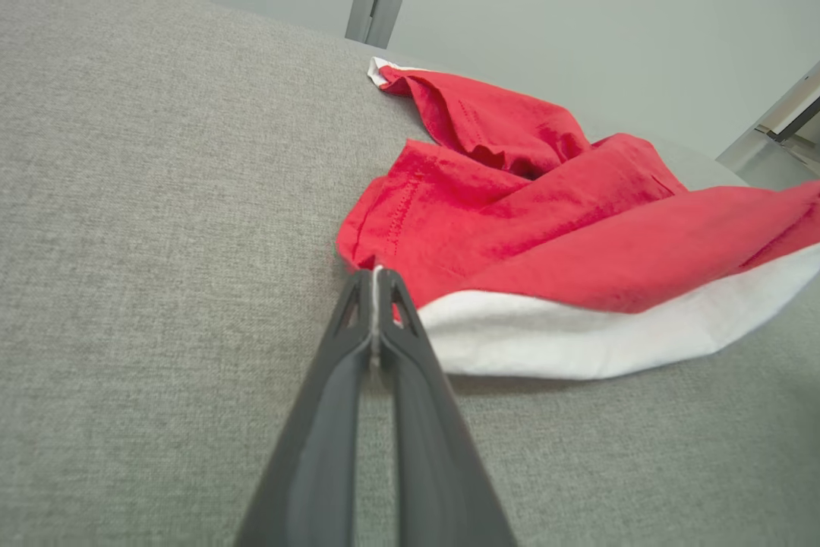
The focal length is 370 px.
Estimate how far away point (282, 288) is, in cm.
14.0
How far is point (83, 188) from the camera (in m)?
0.139
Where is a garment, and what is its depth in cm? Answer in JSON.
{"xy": [588, 272], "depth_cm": 14.1}
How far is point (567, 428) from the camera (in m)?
0.143
